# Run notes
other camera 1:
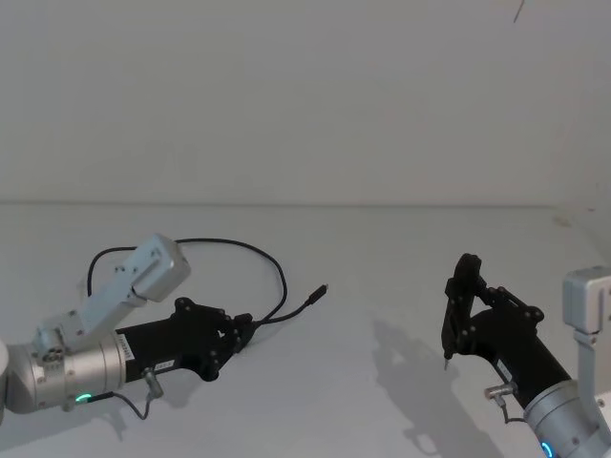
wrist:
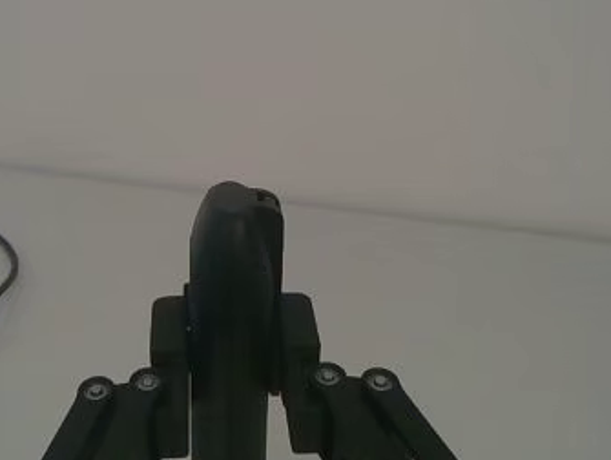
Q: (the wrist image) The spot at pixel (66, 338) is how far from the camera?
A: Approx. 37.9 centimeters
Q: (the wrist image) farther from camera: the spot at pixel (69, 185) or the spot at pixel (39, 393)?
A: The spot at pixel (69, 185)
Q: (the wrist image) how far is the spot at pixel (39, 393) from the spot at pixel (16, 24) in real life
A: Approx. 33.1 centimeters
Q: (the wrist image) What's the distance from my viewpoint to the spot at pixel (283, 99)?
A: Approx. 53.8 centimeters
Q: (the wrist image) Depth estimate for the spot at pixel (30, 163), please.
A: Approx. 60.3 centimeters
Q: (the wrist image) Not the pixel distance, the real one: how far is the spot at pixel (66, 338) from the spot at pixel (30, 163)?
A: Approx. 27.6 centimeters
